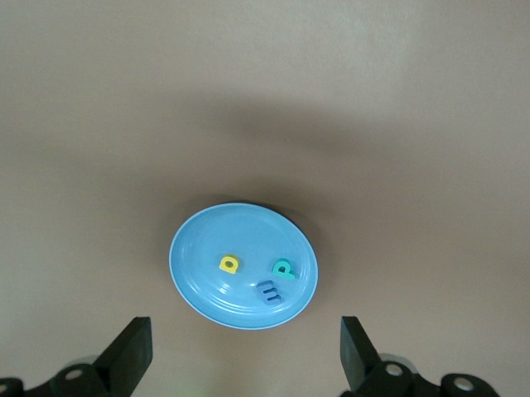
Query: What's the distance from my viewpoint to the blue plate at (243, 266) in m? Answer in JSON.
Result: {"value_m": 0.444}
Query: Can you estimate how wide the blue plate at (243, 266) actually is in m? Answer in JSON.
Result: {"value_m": 0.197}
